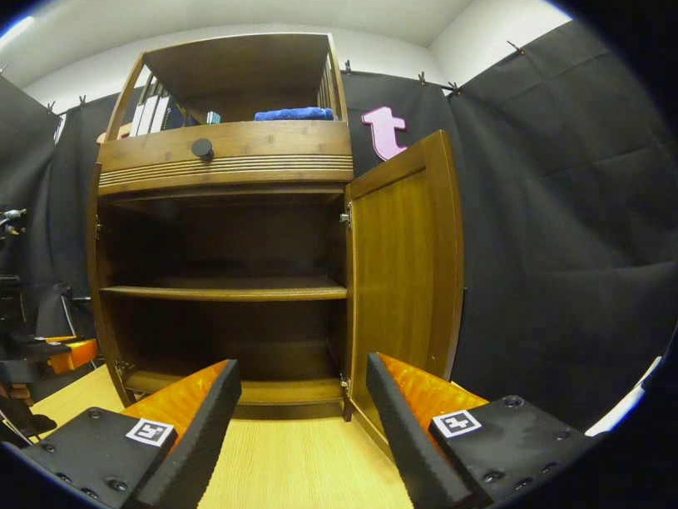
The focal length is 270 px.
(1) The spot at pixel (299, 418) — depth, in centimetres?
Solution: The depth is 50.6 cm.
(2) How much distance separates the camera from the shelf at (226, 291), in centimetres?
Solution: I'd estimate 46.2 cm.
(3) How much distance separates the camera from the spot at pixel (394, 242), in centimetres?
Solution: Estimated at 33.4 cm.
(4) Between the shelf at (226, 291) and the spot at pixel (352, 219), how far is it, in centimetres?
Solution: About 27.5 cm apart.
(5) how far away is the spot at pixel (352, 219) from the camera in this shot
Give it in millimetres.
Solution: 454 mm or so.
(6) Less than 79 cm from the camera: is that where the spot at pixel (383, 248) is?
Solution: yes
